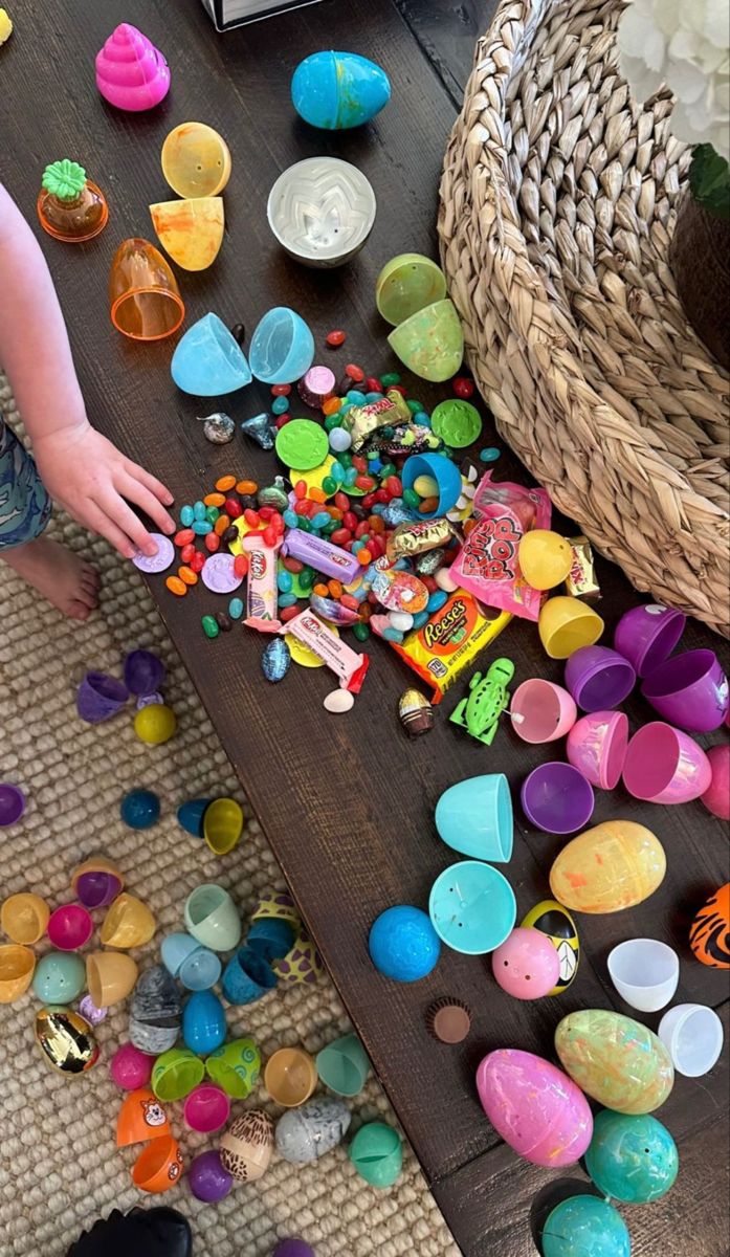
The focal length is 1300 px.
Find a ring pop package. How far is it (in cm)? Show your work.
Pixel: (502, 547)
Edges: (496, 605), (508, 482)
Apparent size = sqrt((508 - 496)^2 + (605 - 482)^2) = 124 px
Actual size: about 9.0 cm
Depth = focal length * actual size / apparent size = 1300 * 9.0 / 124 = 94.4 cm
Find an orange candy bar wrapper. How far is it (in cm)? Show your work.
Pixel: (450, 641)
Edges: (415, 671), (486, 609)
Apparent size = sqrt((486 - 415)^2 + (671 - 609)^2) = 94 px
Actual size: about 6.8 cm
Depth = focal length * actual size / apparent size = 1300 * 6.8 / 94 = 94.0 cm
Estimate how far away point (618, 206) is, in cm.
91.8
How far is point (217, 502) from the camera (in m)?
0.935
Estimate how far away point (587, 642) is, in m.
0.944
